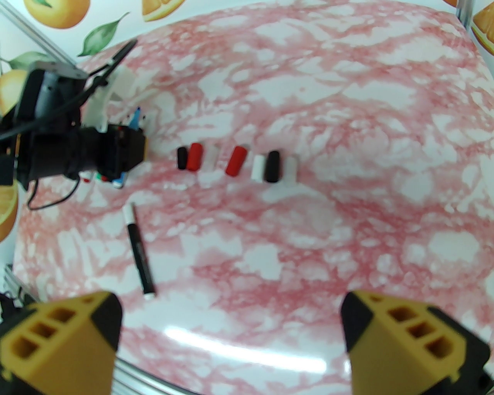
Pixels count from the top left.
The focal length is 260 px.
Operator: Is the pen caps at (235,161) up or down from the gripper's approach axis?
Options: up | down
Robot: down
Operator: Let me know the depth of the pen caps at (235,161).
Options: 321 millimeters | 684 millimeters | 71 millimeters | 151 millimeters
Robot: 321 millimeters
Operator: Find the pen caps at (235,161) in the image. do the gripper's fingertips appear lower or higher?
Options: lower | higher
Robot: lower
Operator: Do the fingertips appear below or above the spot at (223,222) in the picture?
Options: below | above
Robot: below
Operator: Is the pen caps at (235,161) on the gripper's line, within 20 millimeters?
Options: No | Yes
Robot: No
